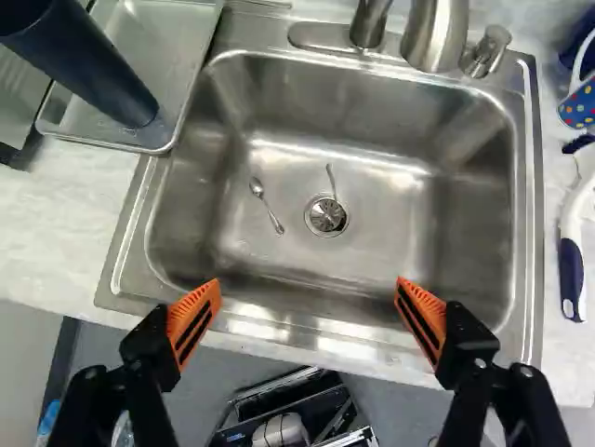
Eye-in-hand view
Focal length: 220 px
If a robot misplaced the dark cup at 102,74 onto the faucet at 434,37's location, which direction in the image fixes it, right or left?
left
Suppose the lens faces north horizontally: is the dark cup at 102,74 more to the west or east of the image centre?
west
